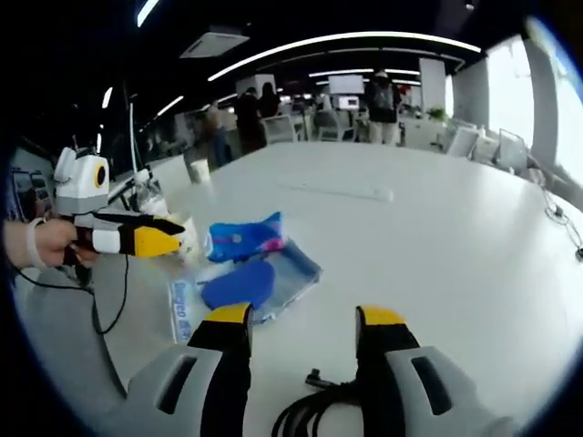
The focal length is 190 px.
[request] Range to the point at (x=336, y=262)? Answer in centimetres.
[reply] Approximately 27 centimetres
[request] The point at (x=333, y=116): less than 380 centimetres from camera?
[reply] Yes
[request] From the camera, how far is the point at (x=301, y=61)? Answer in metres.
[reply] Approximately 3.53 metres
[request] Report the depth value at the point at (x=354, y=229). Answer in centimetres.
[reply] Approximately 33 centimetres
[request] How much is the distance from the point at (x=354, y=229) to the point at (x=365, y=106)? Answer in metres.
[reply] Approximately 3.31 metres
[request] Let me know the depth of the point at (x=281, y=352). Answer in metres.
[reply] Approximately 0.17 metres
